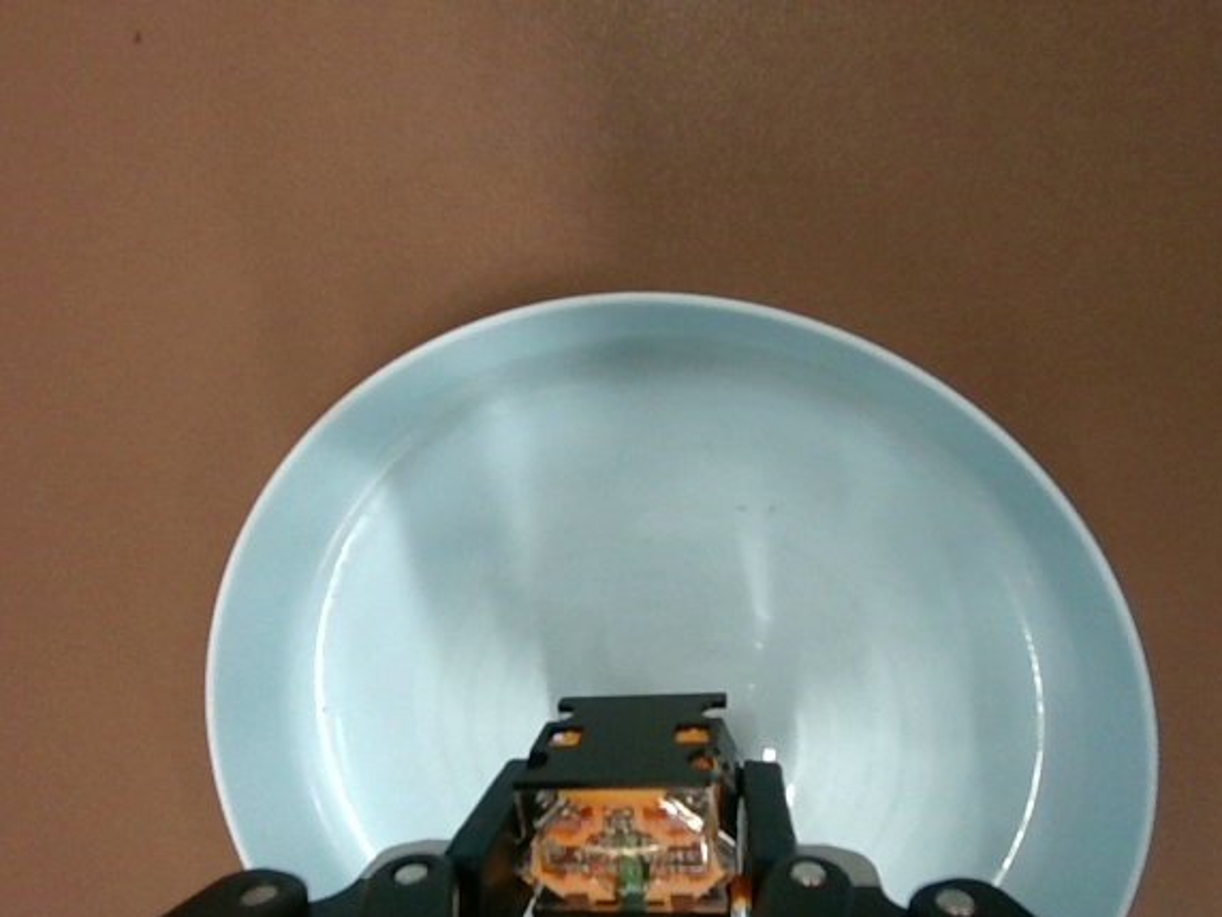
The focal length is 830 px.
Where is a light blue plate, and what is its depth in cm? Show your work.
Pixel: (594, 492)
Endpoints: (226, 573), (1140, 646)
Size in the image = √((1140 - 226)² + (646 - 573)²) = 917 px
Physical size ≈ 17.0 cm
Depth = focal length · physical size / size in the image = 830 · 17.0 / 917 = 15.4 cm
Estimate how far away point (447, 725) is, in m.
0.180
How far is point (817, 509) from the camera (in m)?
0.159
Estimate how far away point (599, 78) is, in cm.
15.0
